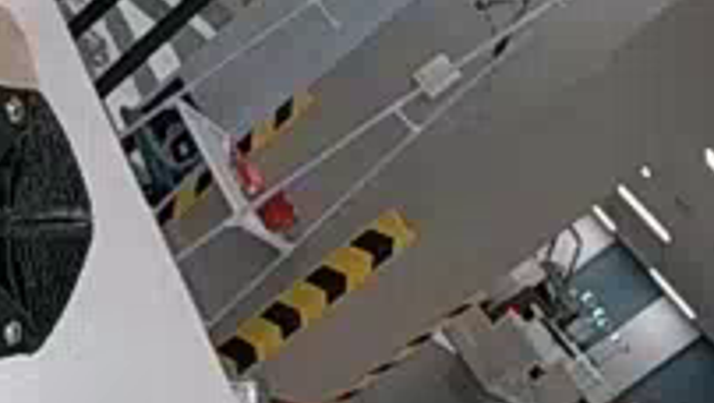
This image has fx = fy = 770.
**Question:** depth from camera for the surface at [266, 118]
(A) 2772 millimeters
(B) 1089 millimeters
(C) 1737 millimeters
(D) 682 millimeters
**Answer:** (A)

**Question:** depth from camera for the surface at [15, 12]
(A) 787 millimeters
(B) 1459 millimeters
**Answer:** (A)

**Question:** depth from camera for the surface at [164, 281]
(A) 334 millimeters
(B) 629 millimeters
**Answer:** (B)

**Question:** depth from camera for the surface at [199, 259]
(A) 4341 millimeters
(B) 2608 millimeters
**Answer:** (B)

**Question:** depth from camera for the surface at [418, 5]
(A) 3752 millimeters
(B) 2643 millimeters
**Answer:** (B)

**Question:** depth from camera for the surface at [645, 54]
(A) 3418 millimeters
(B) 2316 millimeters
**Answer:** (B)

